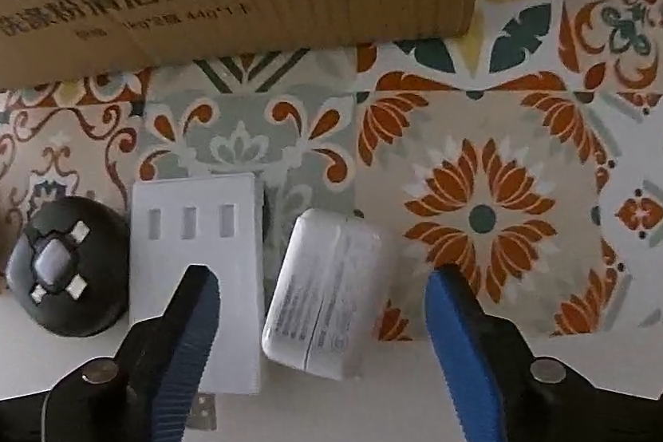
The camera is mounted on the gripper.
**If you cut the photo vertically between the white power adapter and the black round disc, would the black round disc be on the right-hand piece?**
no

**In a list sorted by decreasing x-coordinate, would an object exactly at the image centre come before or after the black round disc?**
before

